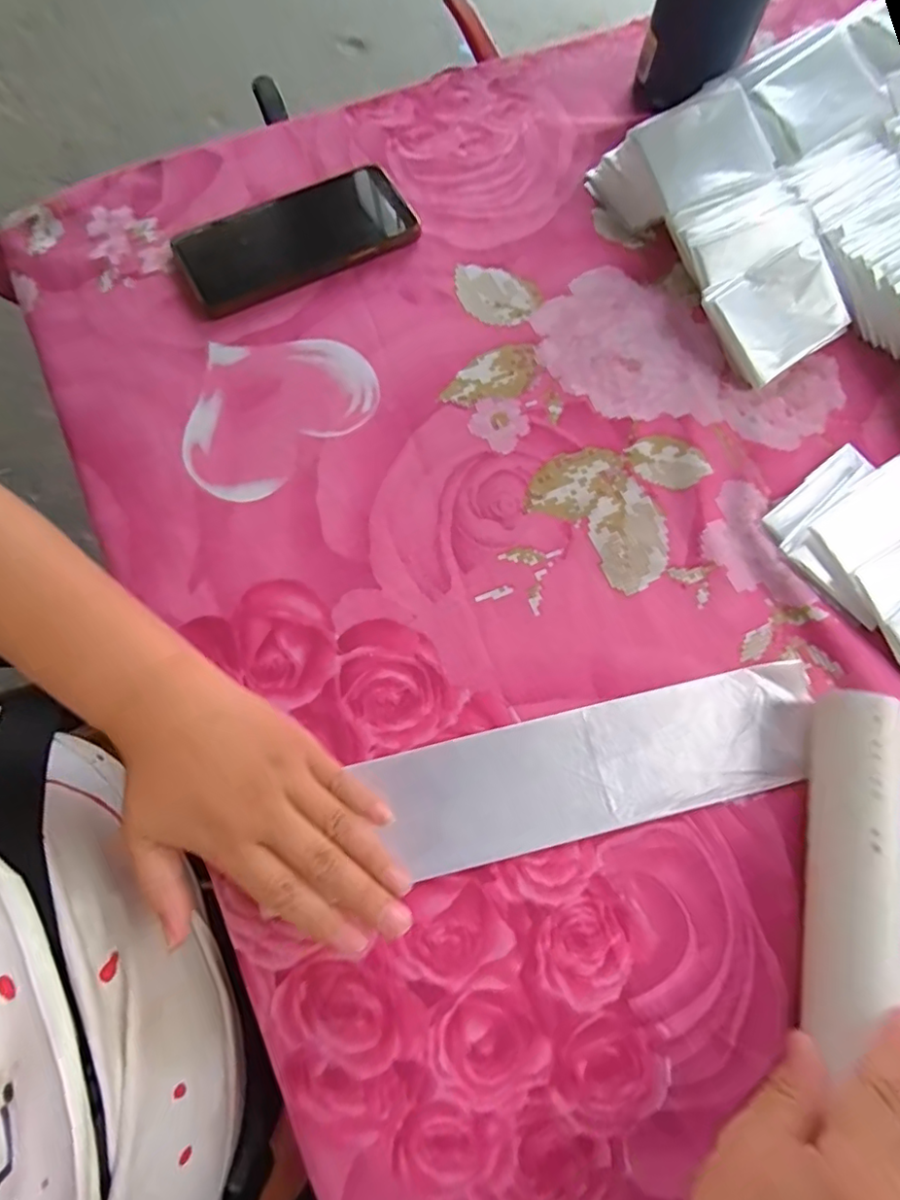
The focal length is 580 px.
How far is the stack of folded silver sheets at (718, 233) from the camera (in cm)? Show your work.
Opposite edges: (651, 119), (809, 355)
True size ~ 19.4 cm
Apparent size = sqrt((809 - 651)**2 + (355 - 119)**2) = 284 px
Distance = focal length * true size / apparent size = 580 * 19.4 / 284 = 39.6 cm
